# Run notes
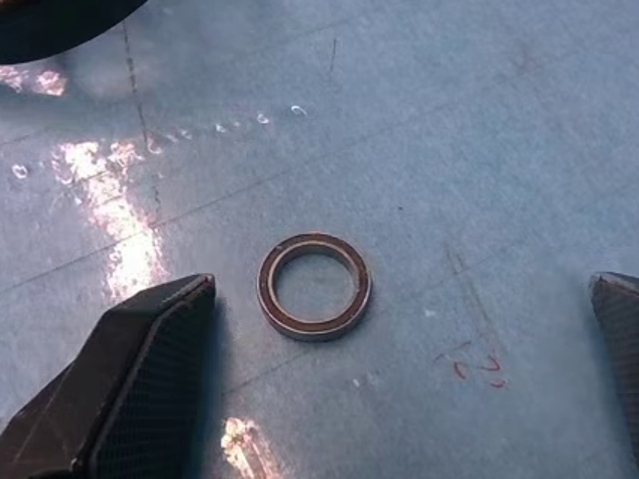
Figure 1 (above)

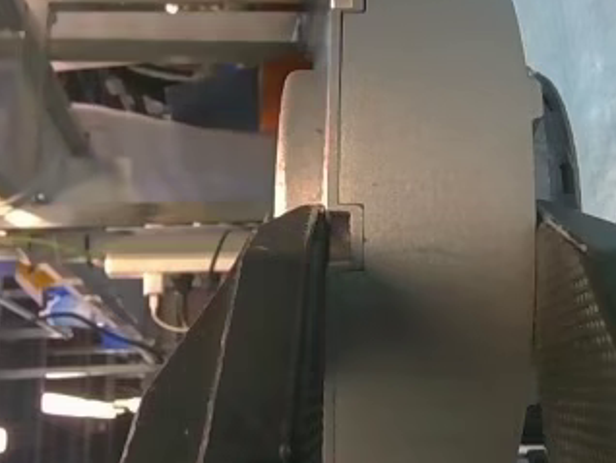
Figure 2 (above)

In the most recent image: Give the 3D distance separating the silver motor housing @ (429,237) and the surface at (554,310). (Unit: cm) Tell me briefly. Roughly 1.6cm in a straight line.
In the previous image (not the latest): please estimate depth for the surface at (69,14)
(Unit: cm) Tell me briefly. Close to 11.6cm.
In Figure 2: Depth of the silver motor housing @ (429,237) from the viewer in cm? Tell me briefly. 9.1cm, roughly.
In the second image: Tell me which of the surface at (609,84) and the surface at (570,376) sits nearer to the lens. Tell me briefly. Should be the surface at (570,376).
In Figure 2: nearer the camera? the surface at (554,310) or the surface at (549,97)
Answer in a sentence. The surface at (554,310) is closer.
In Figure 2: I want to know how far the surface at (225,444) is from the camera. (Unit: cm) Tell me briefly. Roughly 6.4cm from the viewpoint.
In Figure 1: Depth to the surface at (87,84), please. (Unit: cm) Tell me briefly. 13.3cm or so.
